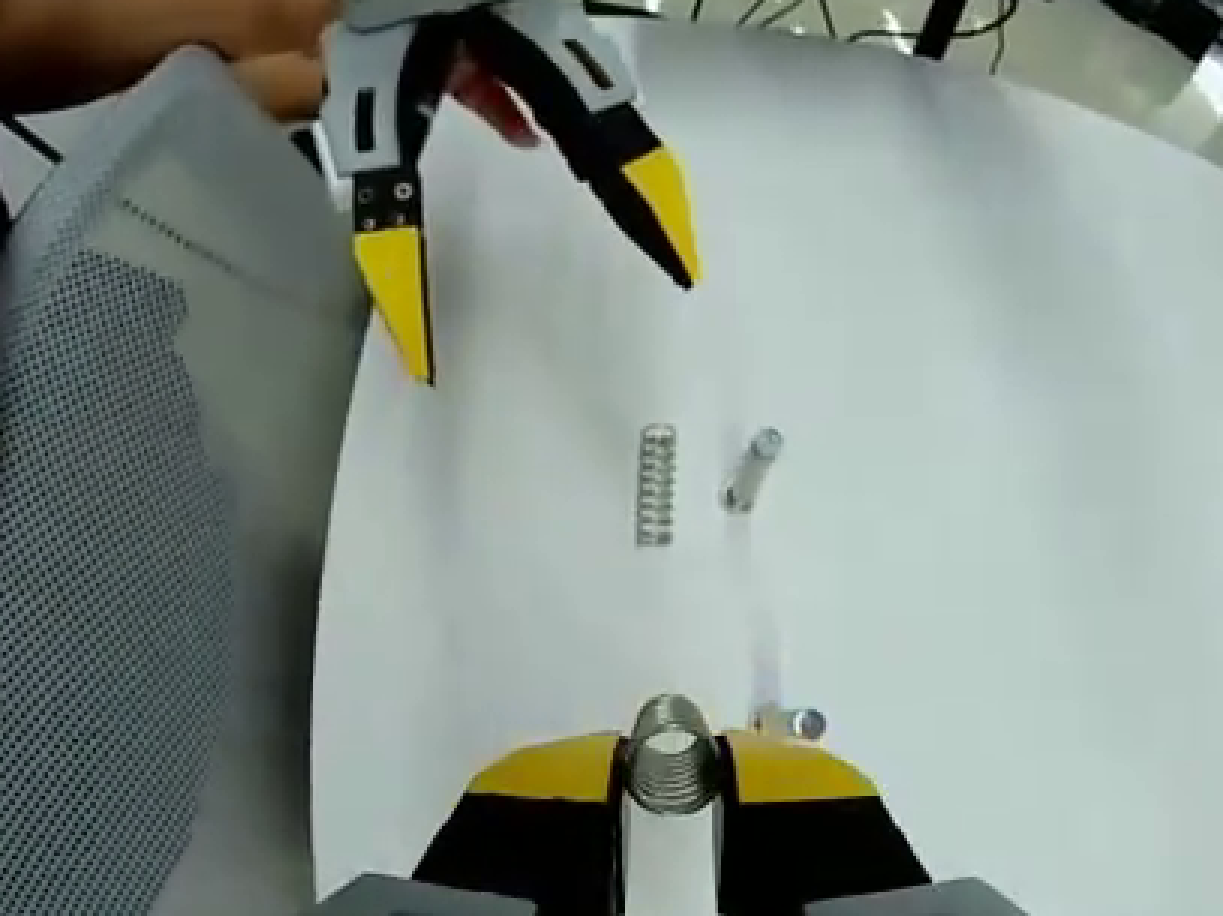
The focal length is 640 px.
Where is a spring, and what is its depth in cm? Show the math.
Pixel: (656, 442)
Edge pixels: (655, 424), (655, 545)
Span in pixels = 545 - 424 = 121 px
Physical span ~ 5.4 cm
Distance from the camera = focal length * physical span / span in pixels = 640 * 5.4 / 121 = 28.6 cm
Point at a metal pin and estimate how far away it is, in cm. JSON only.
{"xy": [740, 494], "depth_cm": 27.2}
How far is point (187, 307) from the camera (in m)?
0.23
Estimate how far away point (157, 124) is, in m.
0.18
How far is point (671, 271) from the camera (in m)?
0.21
